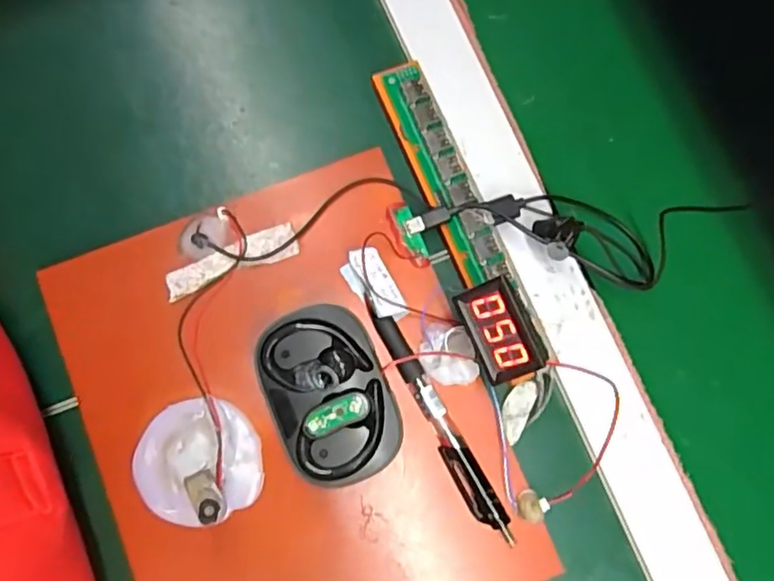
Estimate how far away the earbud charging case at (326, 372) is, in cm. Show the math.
Edges: (293, 312), (363, 480)
Real size ~ 9.3 cm
Size in pixels = sqrt((363 - 293)**2 + (480 - 312)**2) = 182 px
Focal length ~ 620 px
Depth = focal length * real size / size in pixels = 620 * 9.3 / 182 = 31.7 cm
